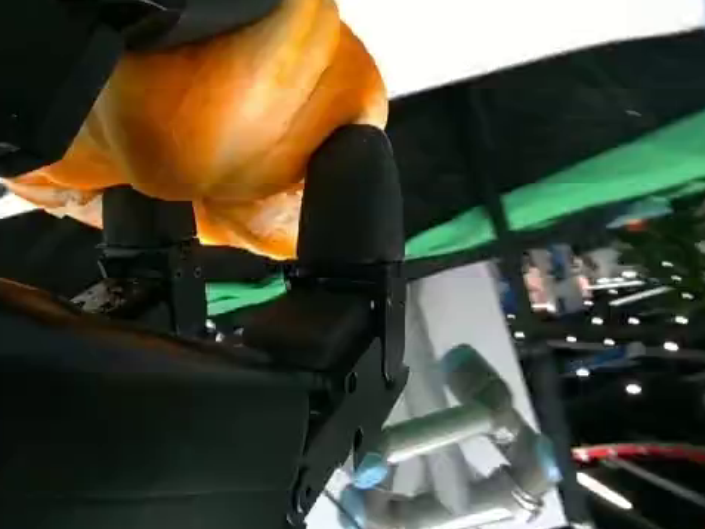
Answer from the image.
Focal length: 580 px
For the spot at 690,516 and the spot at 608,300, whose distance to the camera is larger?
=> The spot at 608,300 is farther.
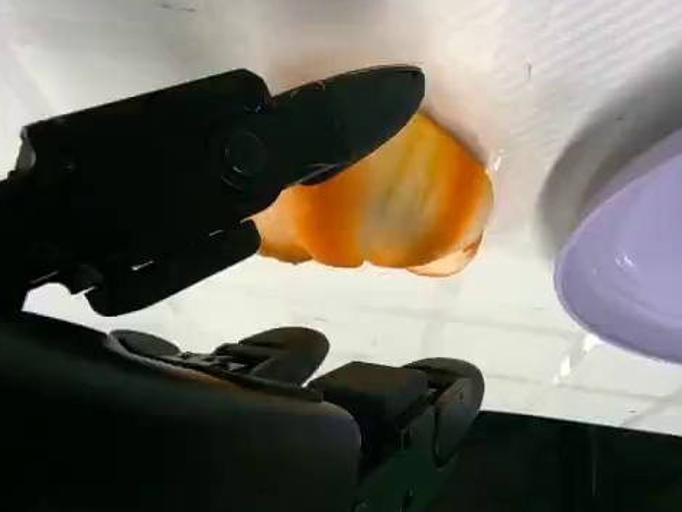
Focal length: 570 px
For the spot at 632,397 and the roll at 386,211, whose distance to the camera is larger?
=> The spot at 632,397 is farther.
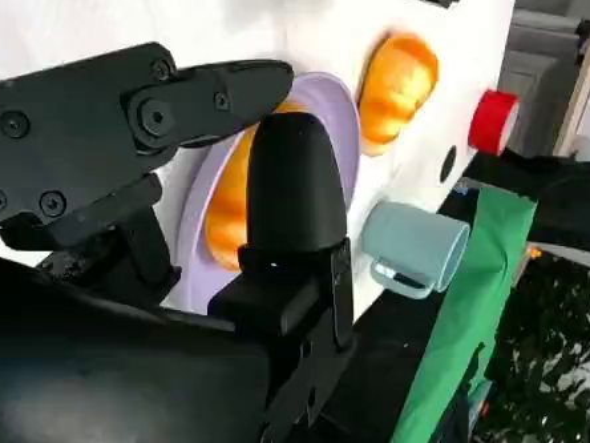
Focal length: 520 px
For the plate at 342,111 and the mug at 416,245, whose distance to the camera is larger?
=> The mug is farther.
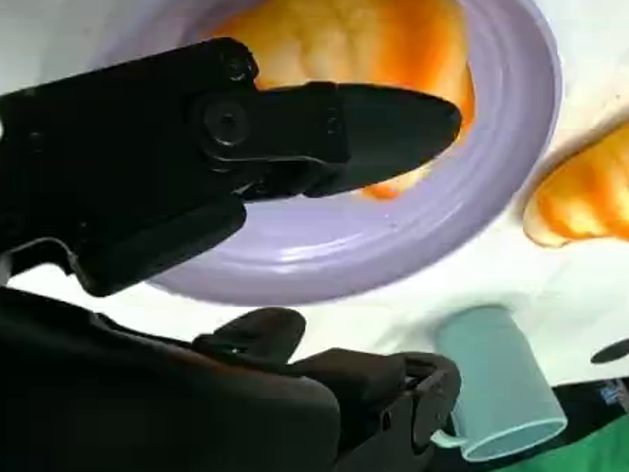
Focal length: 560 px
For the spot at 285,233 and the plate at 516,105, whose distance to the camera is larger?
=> The spot at 285,233 is farther.
